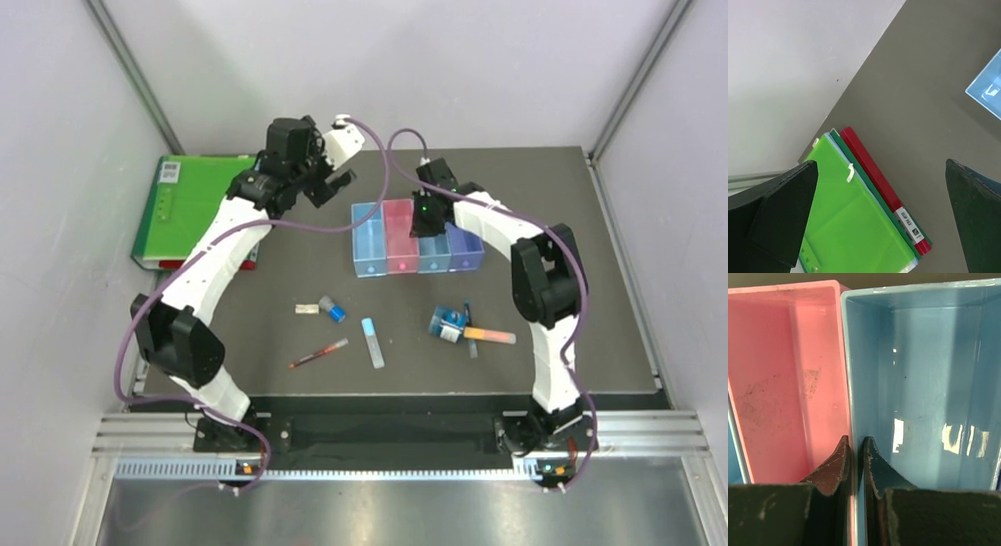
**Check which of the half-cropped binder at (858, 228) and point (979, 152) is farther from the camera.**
The half-cropped binder at (858, 228).

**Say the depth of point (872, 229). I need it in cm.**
Approximately 42.2 cm.

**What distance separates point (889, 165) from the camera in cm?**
Approximately 47.2 cm.

